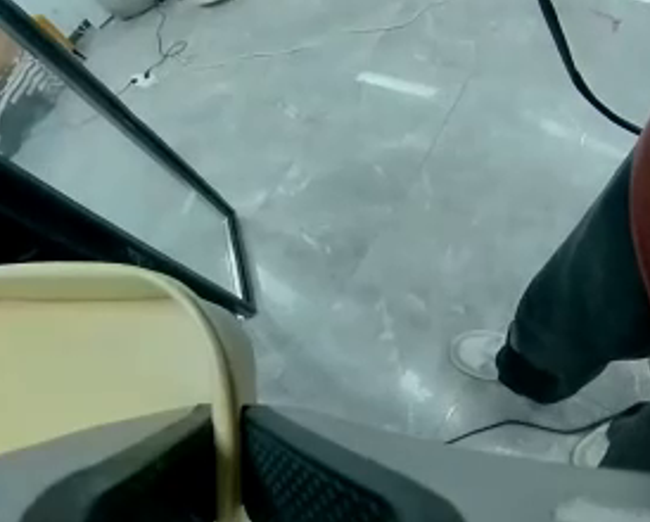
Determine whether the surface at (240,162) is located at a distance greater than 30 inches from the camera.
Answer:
Yes.
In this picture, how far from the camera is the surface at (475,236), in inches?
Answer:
Close to 38.8 inches.
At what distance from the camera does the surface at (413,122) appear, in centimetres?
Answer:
I'd say 115.7 centimetres.
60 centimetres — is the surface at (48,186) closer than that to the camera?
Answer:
Yes.
